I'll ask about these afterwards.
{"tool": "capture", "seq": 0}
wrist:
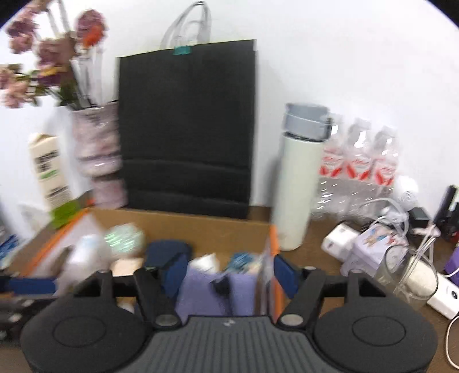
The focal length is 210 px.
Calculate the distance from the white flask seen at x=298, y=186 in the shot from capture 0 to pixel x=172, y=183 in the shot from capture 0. approx. 8.4 in
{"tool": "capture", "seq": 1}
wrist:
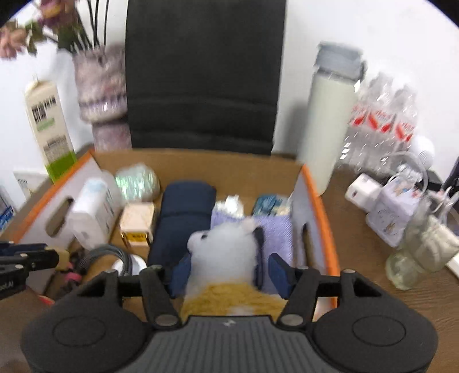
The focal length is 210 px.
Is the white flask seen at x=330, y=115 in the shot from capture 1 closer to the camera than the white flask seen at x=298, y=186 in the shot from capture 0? yes
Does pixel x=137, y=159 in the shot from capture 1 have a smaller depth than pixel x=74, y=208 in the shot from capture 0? yes
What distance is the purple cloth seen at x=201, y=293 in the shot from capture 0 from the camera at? approx. 9.7 in
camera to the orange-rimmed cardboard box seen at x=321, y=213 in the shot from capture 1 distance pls approx. 7.6 in
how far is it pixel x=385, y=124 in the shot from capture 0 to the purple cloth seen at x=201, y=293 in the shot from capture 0 approx. 17.8 in
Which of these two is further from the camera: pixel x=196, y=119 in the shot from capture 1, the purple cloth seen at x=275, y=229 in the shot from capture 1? pixel x=196, y=119 in the shot from capture 1
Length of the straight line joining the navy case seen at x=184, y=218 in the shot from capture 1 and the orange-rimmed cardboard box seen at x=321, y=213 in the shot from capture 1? approx. 5.6 in
